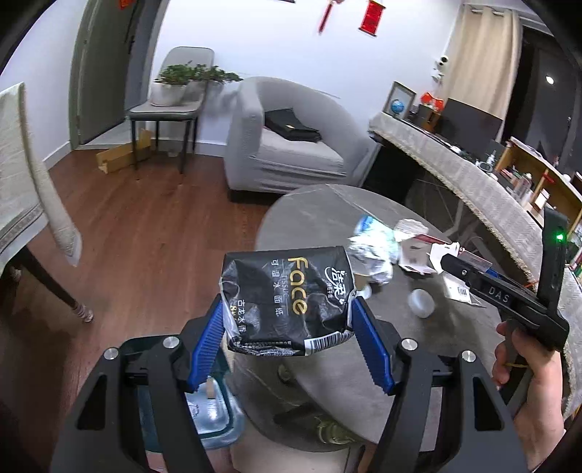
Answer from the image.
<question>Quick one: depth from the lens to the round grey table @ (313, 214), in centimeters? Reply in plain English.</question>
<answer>In this image, the depth of the round grey table @ (313, 214) is roughly 32.9 cm.</answer>
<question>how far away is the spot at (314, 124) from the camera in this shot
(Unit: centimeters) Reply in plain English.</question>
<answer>The range from the camera to the spot at (314, 124) is 127.6 cm.</answer>
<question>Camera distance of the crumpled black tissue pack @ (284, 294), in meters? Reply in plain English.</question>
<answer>The crumpled black tissue pack @ (284, 294) sits 0.112 m from the camera.</answer>
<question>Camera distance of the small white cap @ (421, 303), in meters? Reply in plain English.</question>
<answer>Measured from the camera, the small white cap @ (421, 303) is 0.237 m away.</answer>
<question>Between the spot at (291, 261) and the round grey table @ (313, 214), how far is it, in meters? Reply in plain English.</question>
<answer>The vector from the round grey table @ (313, 214) to the spot at (291, 261) has a length of 0.217 m.</answer>
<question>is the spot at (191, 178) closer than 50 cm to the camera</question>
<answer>no</answer>
